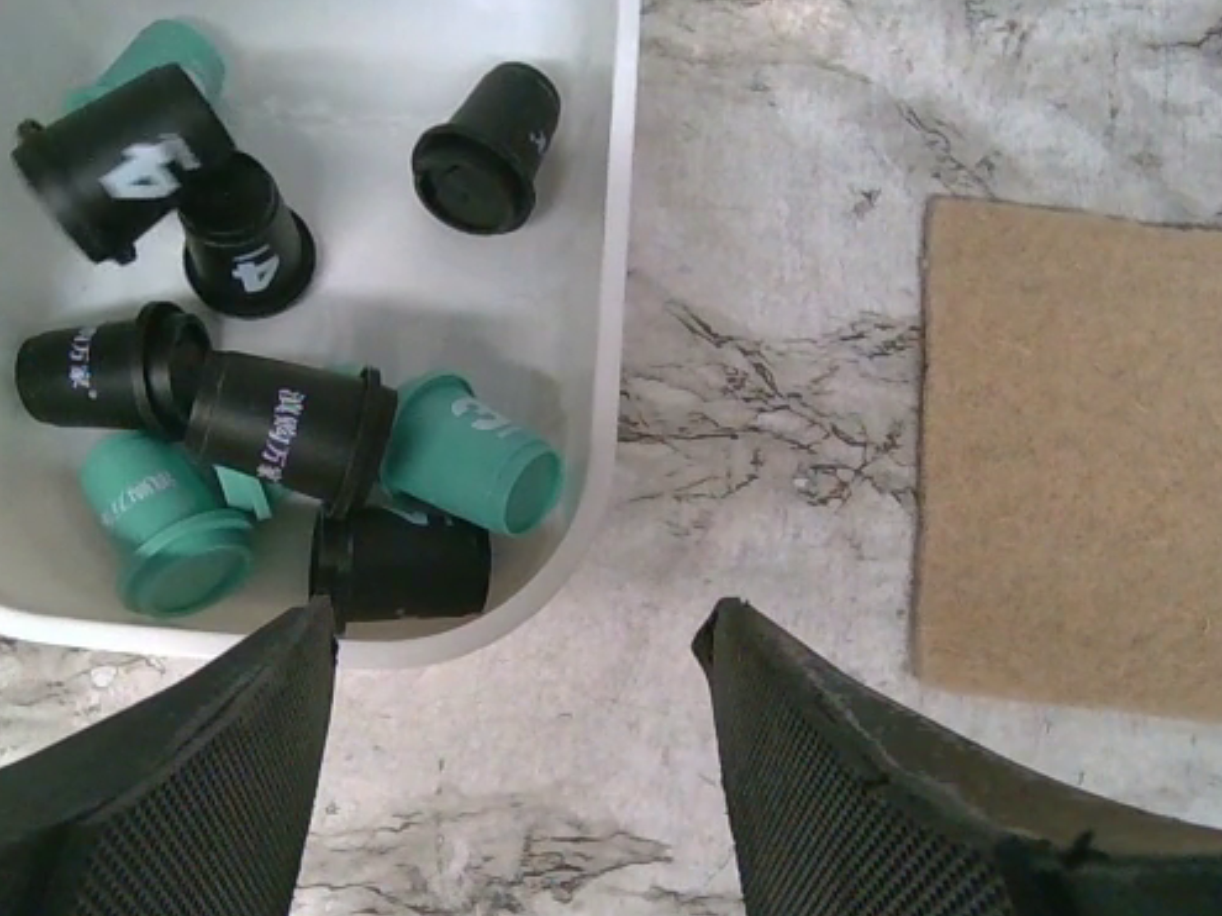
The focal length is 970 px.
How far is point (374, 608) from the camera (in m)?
0.239
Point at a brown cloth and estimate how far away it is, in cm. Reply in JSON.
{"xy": [1092, 571], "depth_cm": 27.2}
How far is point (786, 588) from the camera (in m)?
0.274
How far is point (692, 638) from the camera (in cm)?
26.8
